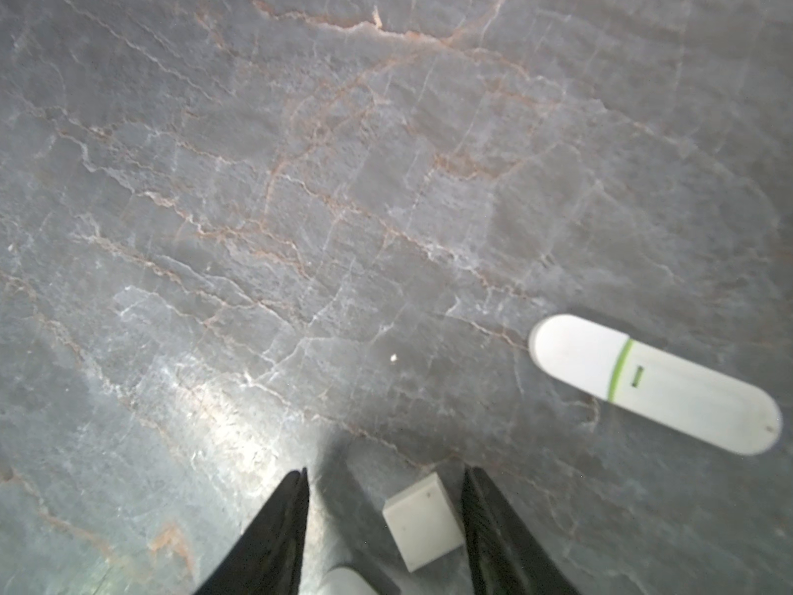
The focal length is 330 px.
Where in 3D space is the green-banded USB drive, relative to the camera? Use the camera axes x right, y down, z forward and give the answer in centimeters. -> 7.0, 2.1, 8.6
